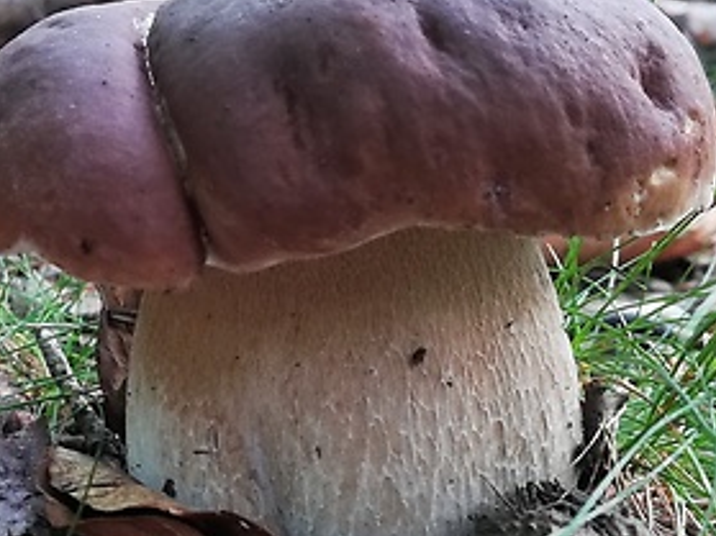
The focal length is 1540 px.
What is the distance between the camera and the white mushroom stem seen at x=363, y=401, in inches?
Answer:
About 7.3 in
I need the actual distance from the white mushroom stem seen at x=363, y=401 to the mushroom seen at x=342, y=224, not the on-screen one. (in inches)
Answer:
About 1.2 in
